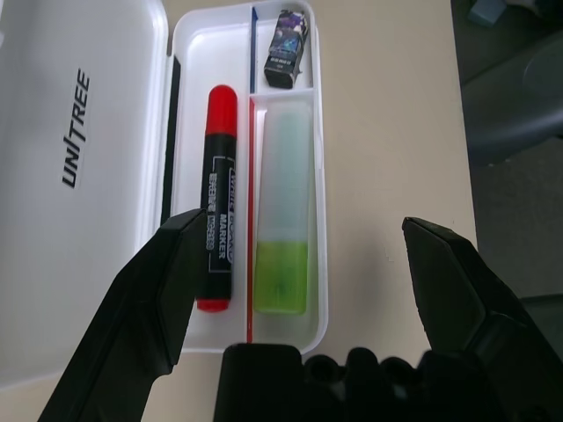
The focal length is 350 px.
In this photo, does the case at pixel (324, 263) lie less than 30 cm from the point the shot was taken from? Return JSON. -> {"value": true}
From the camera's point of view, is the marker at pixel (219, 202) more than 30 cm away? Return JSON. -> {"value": false}
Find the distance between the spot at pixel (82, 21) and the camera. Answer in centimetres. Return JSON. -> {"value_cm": 15}
